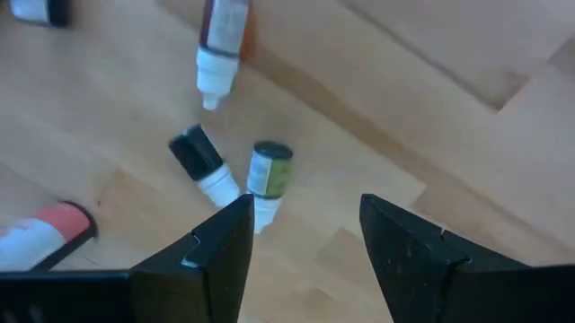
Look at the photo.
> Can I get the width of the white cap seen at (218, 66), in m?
0.015
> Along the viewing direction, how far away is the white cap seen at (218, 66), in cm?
12.2
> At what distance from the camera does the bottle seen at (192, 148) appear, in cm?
13.5
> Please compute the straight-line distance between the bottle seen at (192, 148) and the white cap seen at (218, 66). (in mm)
39
